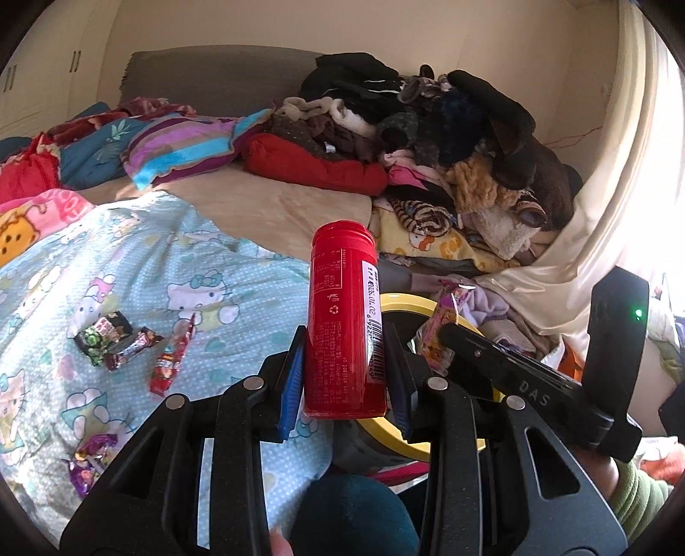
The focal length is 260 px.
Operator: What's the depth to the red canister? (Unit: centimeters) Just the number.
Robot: 10.5
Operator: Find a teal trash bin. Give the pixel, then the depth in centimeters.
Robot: not in frame
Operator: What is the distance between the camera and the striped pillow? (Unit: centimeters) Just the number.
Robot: 59.5
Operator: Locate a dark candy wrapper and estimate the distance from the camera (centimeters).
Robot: (x=134, y=352), 21.4 centimetres
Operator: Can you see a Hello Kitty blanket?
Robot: yes
